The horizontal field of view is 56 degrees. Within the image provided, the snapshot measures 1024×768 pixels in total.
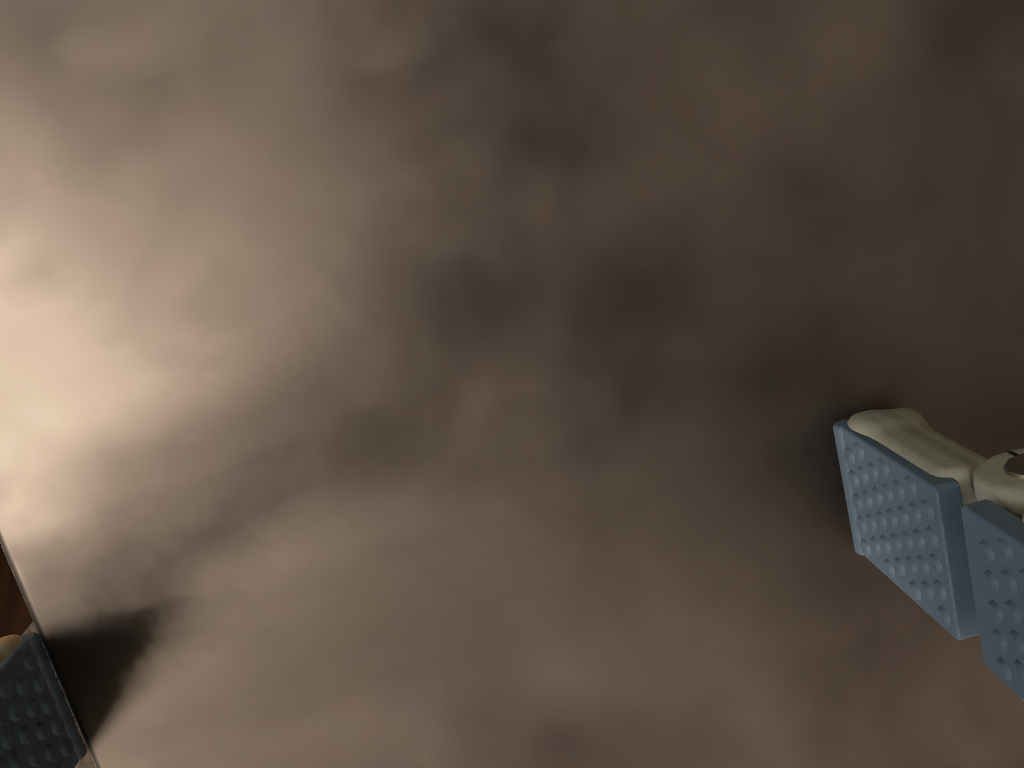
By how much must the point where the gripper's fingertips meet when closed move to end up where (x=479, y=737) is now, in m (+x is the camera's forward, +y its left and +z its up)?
(0.006, -0.004, -0.028)

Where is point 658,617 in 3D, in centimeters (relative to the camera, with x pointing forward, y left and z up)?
(16.9, -2.6, -4.1)

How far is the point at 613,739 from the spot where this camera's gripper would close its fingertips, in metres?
0.042

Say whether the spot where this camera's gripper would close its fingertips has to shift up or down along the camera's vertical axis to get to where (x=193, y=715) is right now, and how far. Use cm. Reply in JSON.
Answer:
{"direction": "down", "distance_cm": 2.2}

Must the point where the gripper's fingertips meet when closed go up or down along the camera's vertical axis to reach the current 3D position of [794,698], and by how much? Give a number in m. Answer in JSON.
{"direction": "down", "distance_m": 0.022}

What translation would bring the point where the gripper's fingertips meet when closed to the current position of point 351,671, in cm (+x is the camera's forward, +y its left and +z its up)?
(0.1, 1.8, -1.5)

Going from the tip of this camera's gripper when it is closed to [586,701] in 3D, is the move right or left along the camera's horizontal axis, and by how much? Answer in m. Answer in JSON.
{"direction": "right", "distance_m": 0.023}

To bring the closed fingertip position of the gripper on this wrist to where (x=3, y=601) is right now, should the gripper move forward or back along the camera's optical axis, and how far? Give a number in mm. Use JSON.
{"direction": "forward", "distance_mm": 460}

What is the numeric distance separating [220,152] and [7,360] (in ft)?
0.153

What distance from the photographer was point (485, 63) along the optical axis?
144 mm

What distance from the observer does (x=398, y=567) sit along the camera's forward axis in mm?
163

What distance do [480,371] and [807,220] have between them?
58 millimetres

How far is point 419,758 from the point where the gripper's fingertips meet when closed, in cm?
3.3

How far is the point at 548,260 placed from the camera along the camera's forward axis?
152mm

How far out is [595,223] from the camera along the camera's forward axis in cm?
15.2

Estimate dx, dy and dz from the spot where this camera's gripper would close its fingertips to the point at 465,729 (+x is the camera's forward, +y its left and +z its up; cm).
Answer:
(0.5, -0.2, -2.6)

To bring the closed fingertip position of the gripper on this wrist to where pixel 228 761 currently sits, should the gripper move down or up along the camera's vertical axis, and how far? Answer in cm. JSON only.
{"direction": "down", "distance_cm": 3.1}

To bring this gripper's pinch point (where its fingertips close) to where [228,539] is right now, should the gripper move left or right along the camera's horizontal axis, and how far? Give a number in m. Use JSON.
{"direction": "left", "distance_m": 0.037}

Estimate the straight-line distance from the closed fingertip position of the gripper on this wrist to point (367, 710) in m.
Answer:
0.027

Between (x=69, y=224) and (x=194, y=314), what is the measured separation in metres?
0.022
